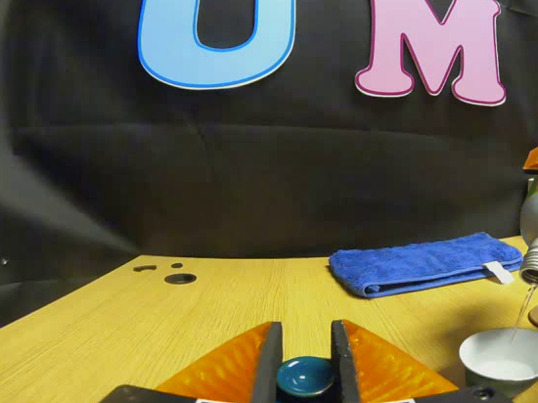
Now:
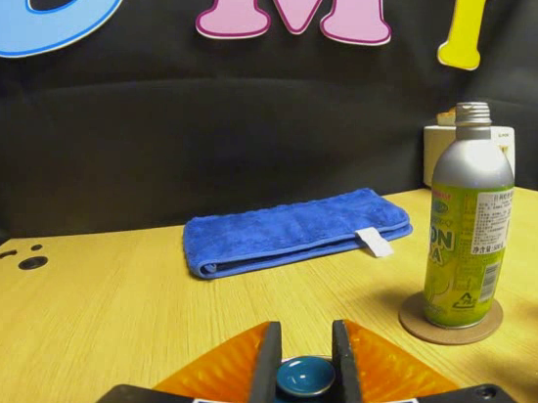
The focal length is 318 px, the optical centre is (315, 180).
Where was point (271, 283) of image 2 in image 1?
[423, 302]
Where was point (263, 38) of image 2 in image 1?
[408, 97]
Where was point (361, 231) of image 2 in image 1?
[488, 264]
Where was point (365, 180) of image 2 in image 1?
[479, 226]
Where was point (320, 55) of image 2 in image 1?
[450, 112]
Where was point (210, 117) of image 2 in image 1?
[363, 163]
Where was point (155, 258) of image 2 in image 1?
[311, 280]
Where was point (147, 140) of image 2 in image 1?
[305, 178]
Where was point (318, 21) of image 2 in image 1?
[450, 83]
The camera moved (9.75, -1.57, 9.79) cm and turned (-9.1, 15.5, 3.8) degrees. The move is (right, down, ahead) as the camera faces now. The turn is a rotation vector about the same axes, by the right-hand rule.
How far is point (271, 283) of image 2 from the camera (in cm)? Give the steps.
In image 1: (423, 302)
Lens distortion: too large to triangulate
Depth by eye ≈ 34.6 cm
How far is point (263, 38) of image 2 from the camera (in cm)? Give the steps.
In image 1: (408, 97)
Lens distortion: too large to triangulate
Depth by eye ≈ 48.6 cm
